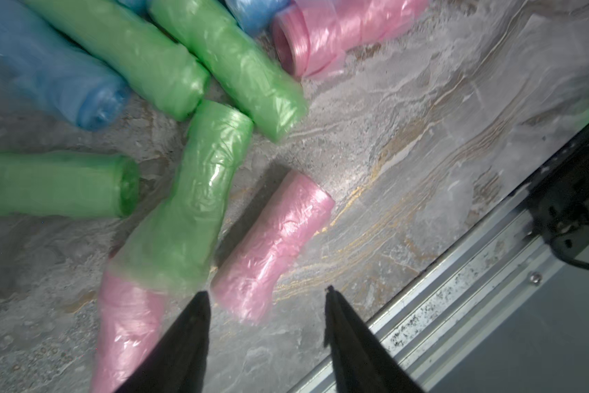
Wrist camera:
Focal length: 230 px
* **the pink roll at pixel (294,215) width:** 1.5 inches.
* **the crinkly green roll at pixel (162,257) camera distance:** 5.4 inches.
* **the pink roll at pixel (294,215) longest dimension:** 3.8 inches.
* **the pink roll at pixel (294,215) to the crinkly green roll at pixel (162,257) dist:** 3.3 inches.
